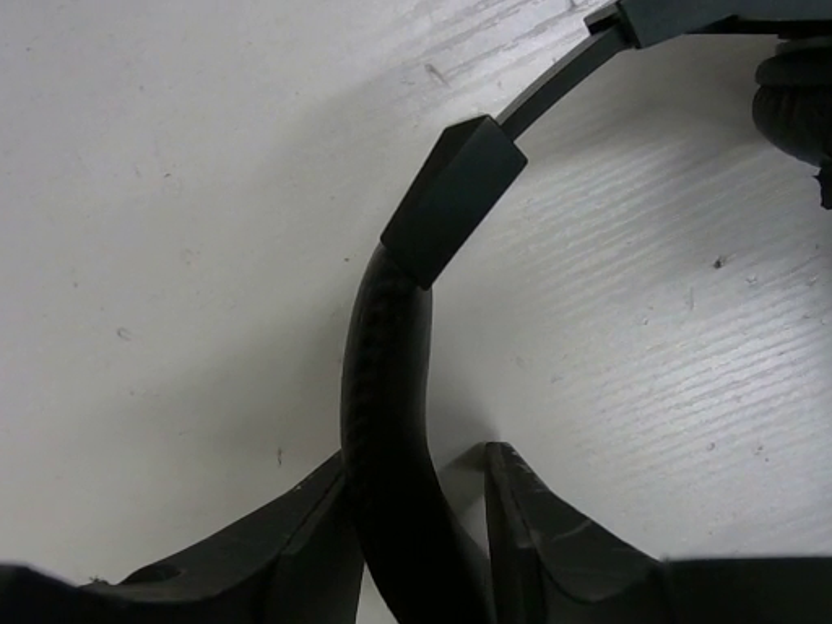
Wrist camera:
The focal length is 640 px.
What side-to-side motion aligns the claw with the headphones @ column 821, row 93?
right: 2.3 inches
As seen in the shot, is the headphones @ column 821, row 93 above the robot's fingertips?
yes
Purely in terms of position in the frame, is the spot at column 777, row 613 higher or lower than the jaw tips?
lower
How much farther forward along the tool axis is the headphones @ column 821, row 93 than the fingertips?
0.4 inches
